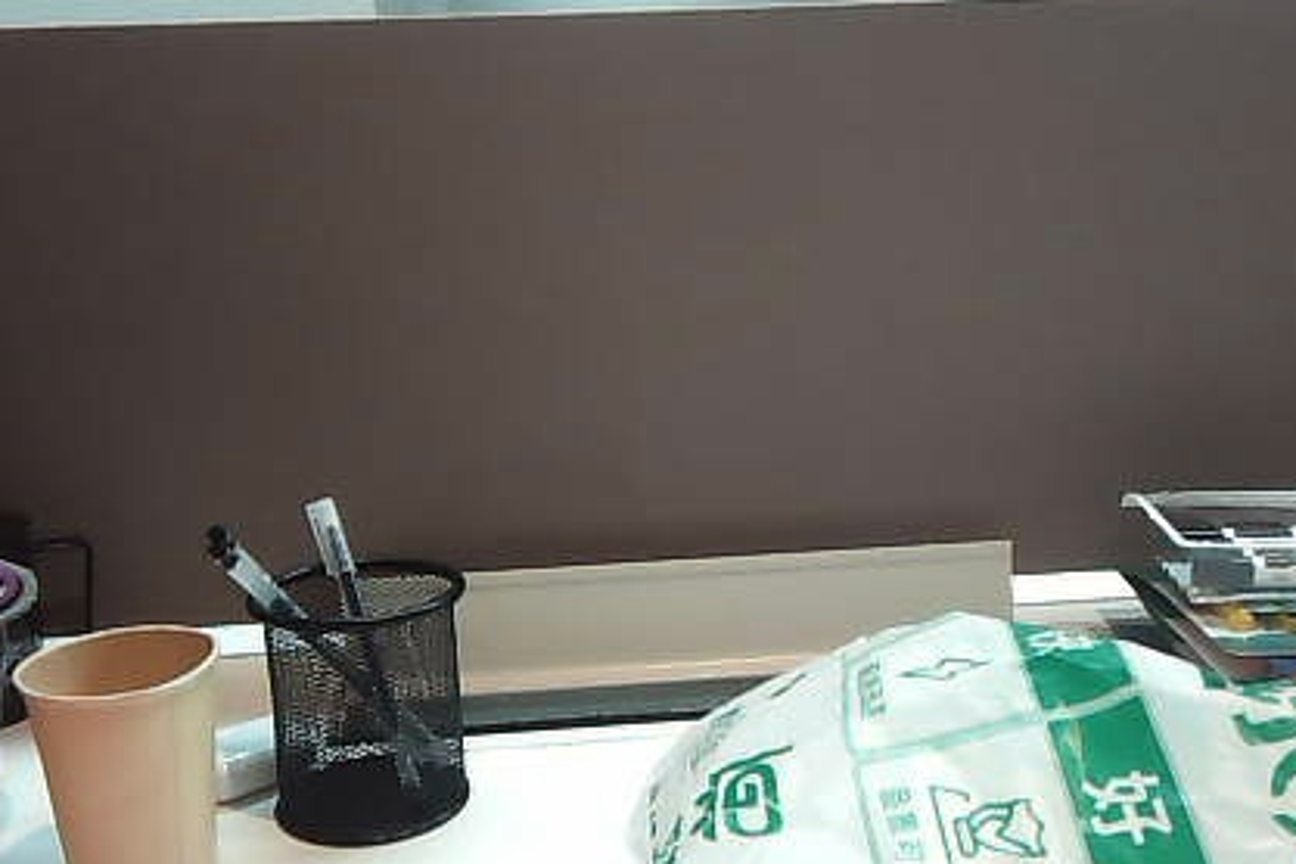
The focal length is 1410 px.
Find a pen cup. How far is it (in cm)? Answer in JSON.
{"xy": [365, 688], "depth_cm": 57.7}
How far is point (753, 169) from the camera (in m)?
0.751
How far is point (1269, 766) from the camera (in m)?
0.283
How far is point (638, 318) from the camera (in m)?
0.766
